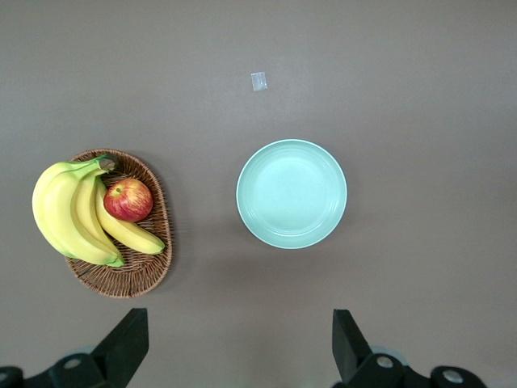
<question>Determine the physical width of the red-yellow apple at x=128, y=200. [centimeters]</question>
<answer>7.8 cm</answer>
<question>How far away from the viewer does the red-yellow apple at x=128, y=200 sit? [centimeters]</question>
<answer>52.2 cm</answer>
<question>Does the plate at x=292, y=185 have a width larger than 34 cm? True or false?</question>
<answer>false</answer>
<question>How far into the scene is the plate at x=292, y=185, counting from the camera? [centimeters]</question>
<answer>57.6 cm</answer>
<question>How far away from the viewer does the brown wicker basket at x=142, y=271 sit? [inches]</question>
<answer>23.7 in</answer>
